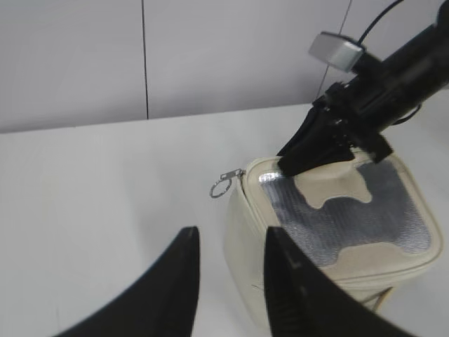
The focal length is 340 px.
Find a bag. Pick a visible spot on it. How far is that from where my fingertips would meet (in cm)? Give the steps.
Where the fingertips would meet: at (232, 259), depth ≈ 12.0 cm
Bag: at (358, 214), depth ≈ 32.3 cm
Forward = object depth - fingertip depth = 32.3 - 12.0 = 20.3 cm
Right of the fingertips ≈ 12.2 cm
Down from the fingertips ≈ 1.8 cm
Distance = sqrt(forward^2 + right^2 + down^2) = sqrt(20.3^2 + 12.2^2 + 1.8^2) = 23.8 cm
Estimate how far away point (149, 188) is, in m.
0.512
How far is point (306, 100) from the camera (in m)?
0.777
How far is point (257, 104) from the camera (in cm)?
74.6
